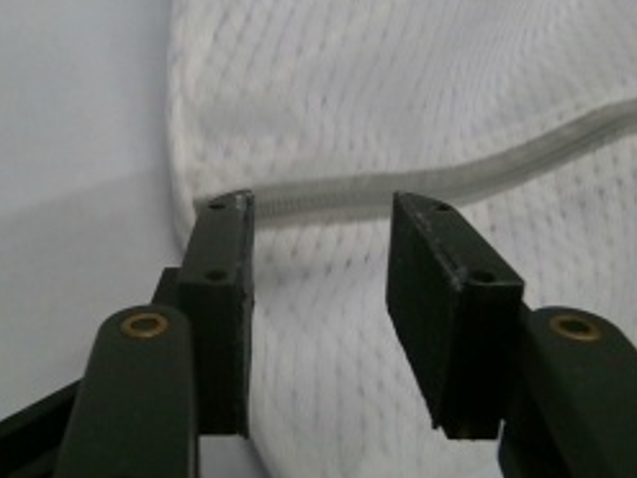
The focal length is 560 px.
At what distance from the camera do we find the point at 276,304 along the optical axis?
15.3 centimetres

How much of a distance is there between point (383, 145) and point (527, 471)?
0.390 feet

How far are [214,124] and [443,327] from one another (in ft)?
0.305

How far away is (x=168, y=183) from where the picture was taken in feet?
0.500

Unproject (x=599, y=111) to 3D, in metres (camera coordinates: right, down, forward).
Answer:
(0.104, -0.048, 0.217)

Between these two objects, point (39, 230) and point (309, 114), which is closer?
point (39, 230)

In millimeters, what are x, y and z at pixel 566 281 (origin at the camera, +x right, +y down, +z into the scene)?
(86, 15, 204)

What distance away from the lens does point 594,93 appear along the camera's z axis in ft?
0.717

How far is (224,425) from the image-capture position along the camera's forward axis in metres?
0.082

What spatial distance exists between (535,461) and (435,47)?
0.153m

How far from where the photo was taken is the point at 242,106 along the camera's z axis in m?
0.157

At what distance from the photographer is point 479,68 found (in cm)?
20.3

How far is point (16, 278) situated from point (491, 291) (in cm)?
11.0

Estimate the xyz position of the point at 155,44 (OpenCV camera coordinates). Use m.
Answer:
(-0.050, -0.060, 0.165)

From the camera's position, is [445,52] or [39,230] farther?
[445,52]

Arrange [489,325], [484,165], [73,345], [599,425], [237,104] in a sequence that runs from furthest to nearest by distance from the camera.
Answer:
1. [484,165]
2. [237,104]
3. [73,345]
4. [489,325]
5. [599,425]

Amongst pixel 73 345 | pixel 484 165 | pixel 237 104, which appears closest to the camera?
pixel 73 345

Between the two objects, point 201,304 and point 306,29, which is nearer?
point 201,304

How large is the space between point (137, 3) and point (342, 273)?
10.5cm

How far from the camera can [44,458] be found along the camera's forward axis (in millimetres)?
65

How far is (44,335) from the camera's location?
0.422ft

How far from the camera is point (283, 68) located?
0.537 feet

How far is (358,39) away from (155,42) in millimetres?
63
